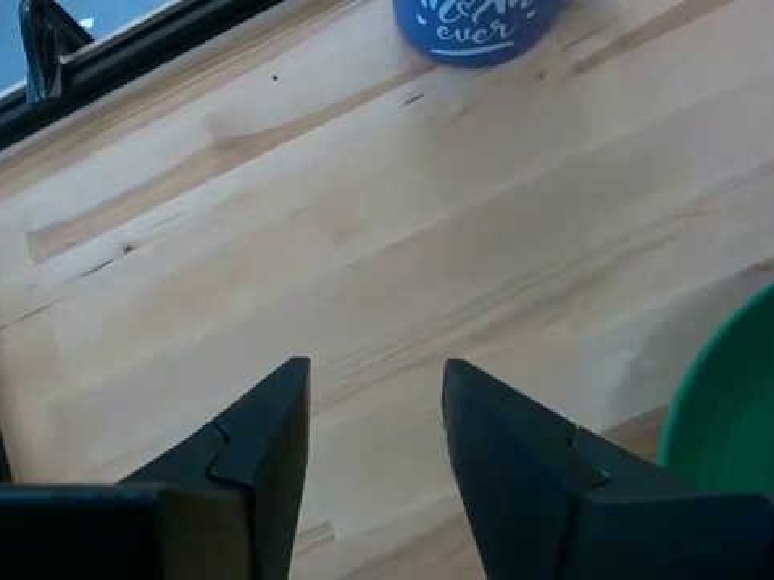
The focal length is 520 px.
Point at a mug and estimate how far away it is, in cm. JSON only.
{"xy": [471, 33], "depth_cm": 27.8}
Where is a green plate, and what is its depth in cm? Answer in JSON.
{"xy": [758, 421], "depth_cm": 24.5}
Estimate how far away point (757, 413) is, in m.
0.245
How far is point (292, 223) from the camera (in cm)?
31.6
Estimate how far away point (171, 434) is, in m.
0.308
